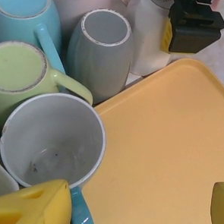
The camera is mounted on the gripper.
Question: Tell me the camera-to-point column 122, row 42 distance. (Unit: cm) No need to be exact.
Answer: about 30 cm

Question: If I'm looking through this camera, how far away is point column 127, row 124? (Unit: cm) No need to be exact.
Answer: about 37 cm

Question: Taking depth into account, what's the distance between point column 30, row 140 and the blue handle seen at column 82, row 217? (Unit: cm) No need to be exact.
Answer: about 10 cm

